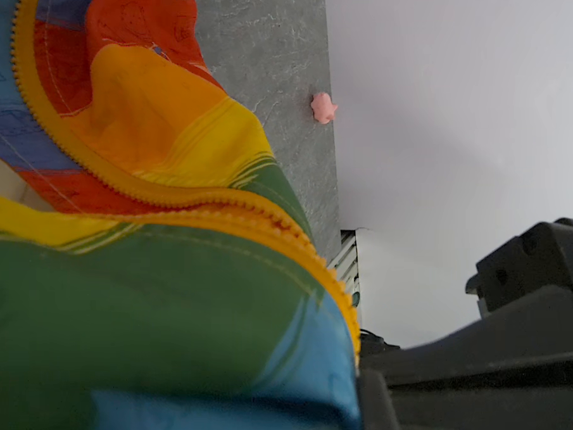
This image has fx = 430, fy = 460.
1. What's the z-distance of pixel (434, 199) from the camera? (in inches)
~27.8 in
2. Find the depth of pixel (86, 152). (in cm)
~21.8 cm
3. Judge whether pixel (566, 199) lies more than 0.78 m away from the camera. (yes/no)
no
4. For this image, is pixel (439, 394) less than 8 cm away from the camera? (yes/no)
no
